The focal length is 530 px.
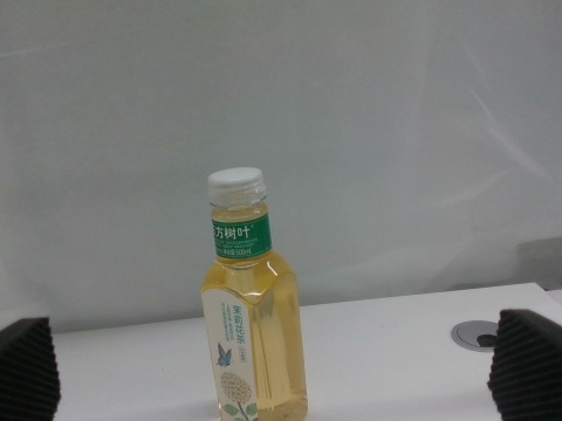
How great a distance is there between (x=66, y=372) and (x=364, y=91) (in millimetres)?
420

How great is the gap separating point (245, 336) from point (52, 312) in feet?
1.14

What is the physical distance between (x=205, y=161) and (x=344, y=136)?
5.99 inches

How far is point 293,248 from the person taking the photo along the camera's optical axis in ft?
1.99

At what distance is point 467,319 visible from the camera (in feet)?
1.79

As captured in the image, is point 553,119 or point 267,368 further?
point 553,119

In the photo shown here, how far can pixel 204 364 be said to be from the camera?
51.5cm

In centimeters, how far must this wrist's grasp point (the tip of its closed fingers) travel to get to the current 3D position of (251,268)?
23.9

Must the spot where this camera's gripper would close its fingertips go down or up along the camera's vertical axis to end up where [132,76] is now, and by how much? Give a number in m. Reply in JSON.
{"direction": "up", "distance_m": 0.169}

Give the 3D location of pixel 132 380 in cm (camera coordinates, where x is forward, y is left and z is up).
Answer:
(49.9, 14.2, -16.3)

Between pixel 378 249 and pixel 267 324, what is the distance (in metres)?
0.29

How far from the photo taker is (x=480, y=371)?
0.46 metres

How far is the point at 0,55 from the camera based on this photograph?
1.673 feet

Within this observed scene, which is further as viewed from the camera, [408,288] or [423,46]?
[408,288]

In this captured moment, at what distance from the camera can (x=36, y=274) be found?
1.926 ft

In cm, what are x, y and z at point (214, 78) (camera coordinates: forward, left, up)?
(53.8, 6.8, 13.5)

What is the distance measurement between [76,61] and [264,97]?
191 millimetres

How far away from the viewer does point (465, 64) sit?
22.37 inches

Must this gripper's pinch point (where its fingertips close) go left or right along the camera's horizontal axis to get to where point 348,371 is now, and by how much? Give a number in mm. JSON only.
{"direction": "right", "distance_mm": 59}

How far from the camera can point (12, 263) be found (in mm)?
580

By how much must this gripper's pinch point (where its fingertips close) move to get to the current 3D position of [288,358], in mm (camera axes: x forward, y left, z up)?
(265, -5, -75)

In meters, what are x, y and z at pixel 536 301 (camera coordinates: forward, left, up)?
(0.573, -0.267, -0.095)

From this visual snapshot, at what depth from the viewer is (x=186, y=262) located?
1.974ft

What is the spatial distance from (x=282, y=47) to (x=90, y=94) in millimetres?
201

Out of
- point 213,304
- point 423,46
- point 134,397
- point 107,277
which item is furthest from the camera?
point 107,277

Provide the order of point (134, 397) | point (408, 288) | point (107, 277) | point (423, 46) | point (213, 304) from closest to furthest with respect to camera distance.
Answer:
point (213, 304)
point (134, 397)
point (423, 46)
point (107, 277)
point (408, 288)

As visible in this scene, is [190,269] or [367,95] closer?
[367,95]
